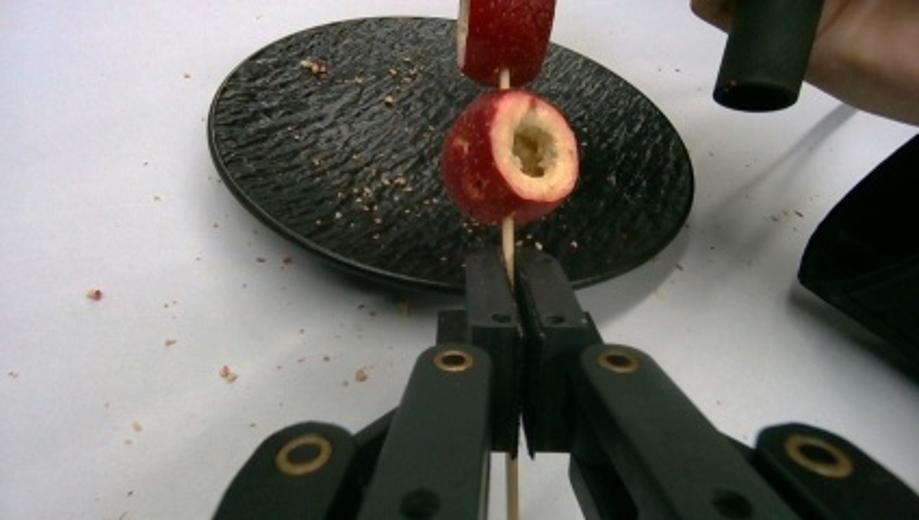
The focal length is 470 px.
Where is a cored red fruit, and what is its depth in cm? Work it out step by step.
Location: (508, 161)
Opposite edges: (442, 160), (576, 152)
Size in pixels = sqrt((576 - 442)^2 + (160 - 152)^2) = 134 px
True size: about 2.7 cm
Distance = focal length * true size / size in pixels = 470 * 2.7 / 134 = 9.5 cm
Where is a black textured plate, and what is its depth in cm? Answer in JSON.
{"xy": [337, 107], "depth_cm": 22.2}
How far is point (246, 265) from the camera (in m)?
0.165
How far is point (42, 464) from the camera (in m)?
0.115
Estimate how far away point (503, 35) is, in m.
0.100
